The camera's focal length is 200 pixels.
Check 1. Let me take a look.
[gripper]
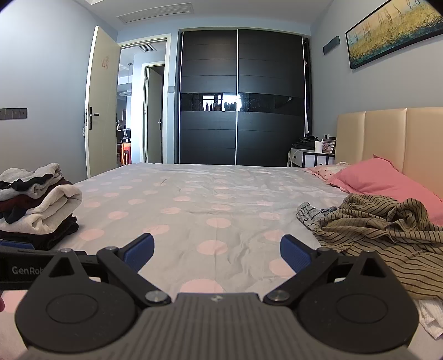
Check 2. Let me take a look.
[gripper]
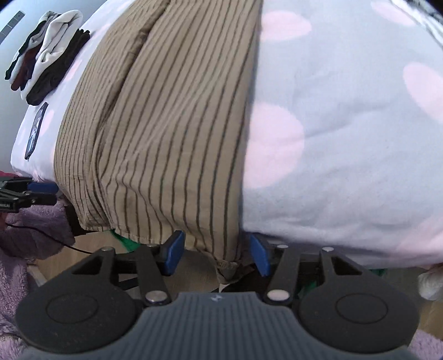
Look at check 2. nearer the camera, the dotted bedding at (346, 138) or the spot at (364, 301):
the spot at (364, 301)
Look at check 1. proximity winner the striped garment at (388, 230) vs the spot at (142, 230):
the striped garment at (388, 230)
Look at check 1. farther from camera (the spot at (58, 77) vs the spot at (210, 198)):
the spot at (58, 77)
